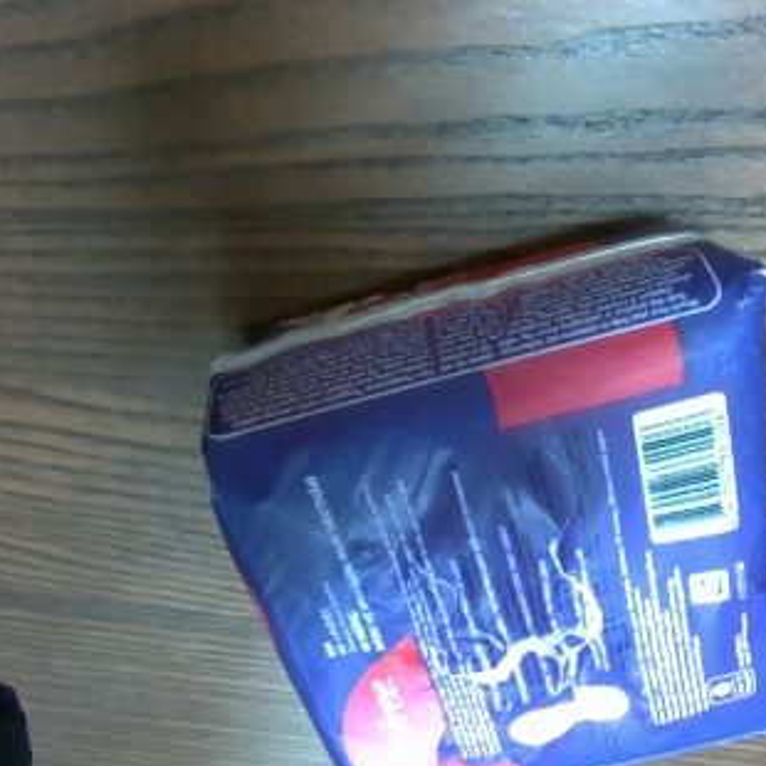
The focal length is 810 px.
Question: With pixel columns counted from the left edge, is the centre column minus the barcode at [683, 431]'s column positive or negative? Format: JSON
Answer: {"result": "negative"}

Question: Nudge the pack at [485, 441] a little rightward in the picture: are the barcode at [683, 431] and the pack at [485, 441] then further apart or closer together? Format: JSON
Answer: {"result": "closer together"}

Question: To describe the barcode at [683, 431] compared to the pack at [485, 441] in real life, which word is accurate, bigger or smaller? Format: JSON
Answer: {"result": "smaller"}

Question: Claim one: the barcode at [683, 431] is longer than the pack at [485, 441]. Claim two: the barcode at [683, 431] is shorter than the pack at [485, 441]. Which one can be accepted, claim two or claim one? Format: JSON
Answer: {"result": "claim two"}

